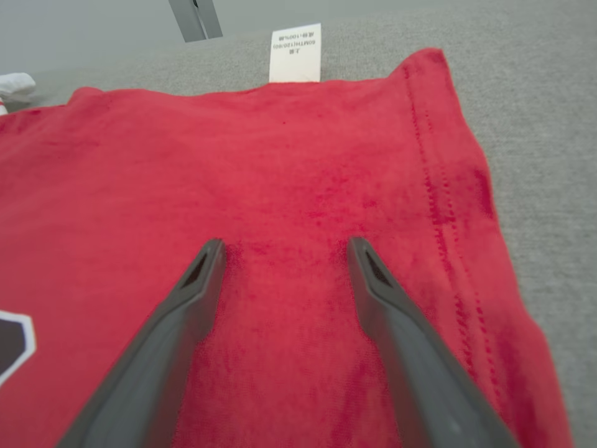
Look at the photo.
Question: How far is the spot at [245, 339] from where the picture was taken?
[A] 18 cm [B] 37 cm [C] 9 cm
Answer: [C] 9 cm

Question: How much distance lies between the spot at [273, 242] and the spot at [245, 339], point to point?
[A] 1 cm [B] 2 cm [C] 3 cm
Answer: [C] 3 cm

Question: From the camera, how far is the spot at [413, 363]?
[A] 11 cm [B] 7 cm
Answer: [B] 7 cm

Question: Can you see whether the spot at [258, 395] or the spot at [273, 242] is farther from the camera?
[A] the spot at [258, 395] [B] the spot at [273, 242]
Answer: [B] the spot at [273, 242]

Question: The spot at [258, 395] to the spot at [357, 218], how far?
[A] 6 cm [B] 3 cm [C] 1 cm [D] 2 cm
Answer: [A] 6 cm

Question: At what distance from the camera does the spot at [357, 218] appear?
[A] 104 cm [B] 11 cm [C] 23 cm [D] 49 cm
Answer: [B] 11 cm

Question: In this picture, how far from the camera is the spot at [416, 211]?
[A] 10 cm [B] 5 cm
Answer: [A] 10 cm

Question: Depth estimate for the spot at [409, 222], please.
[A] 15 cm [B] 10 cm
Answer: [B] 10 cm

